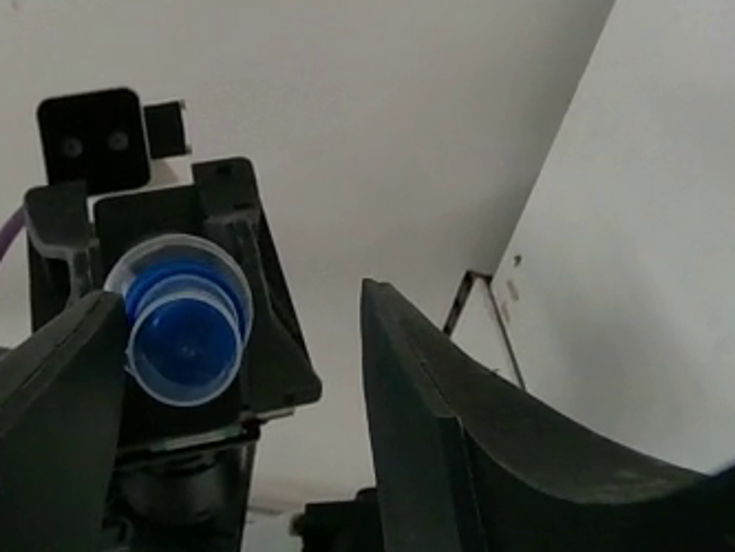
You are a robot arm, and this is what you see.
Is the point at 221,546 farther from the camera than the point at 722,175, or is it the other way around? Format: JSON -> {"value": "point at 722,175"}
Does the point at 36,314 appear closer to the camera than the point at 1,462 in this picture? Format: JSON -> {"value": false}
In this picture, how far from the camera is the point at 665,193? In centimetres, please. Format: JSON -> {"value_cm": 51.1}
From the camera's point of view, which is nearer: the point at 327,361 or the point at 288,16? Format: JSON -> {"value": "point at 288,16"}
